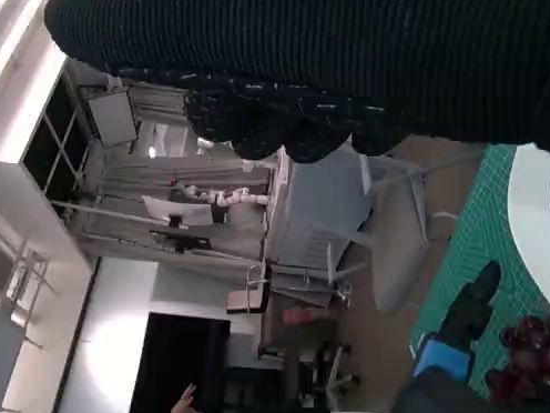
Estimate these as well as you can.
> Tell me the distance from the camera to the grapes @ column 542, row 353. (in centimetres)
34.0 cm
> Tell me: the surface at column 270, row 381 or the surface at column 376, row 72, which is nearer the camera?
the surface at column 376, row 72
> Estimate the distance that separates the grapes @ column 542, row 353 and the surface at column 376, row 72. (in centimetres)
35.3 cm
> Estimate how far from the lens the surface at column 451, row 288 is. (in centimetres)
57.2 cm
> Which of the surface at column 319, row 46 or the surface at column 337, row 384 is the shorter distance from the camera?
the surface at column 319, row 46
> What's the depth to the surface at column 270, row 332? (in centimetres)
332.8 cm
